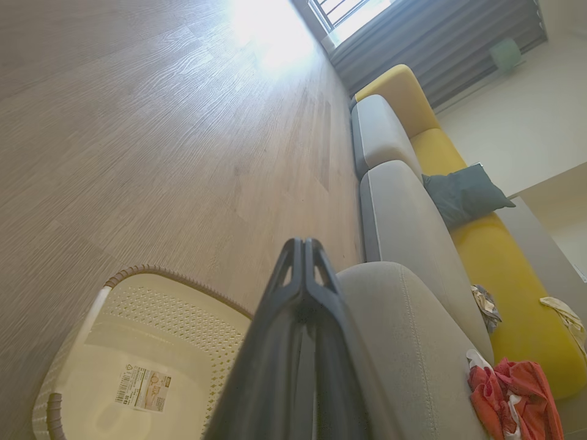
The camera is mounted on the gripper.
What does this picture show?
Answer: A tilted view of a room with a wood-look floor, a yellow and grey sofa with a cushion and some cloth items on it, and a cream basket near a dark gripper.
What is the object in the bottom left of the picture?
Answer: A cream plastic basket
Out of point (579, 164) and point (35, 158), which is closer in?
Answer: Point (35, 158).
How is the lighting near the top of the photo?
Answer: Very bright, with glare on the floor
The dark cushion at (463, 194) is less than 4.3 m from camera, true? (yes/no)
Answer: Yes.
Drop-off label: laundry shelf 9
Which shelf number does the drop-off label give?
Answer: The label gives shelf 9.
